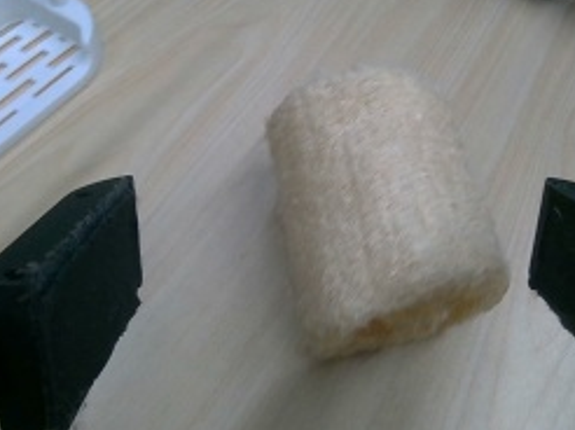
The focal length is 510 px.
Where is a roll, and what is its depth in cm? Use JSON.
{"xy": [379, 209], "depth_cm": 13.1}
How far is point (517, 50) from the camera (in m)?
0.252
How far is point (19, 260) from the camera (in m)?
0.068
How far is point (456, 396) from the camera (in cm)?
16.2
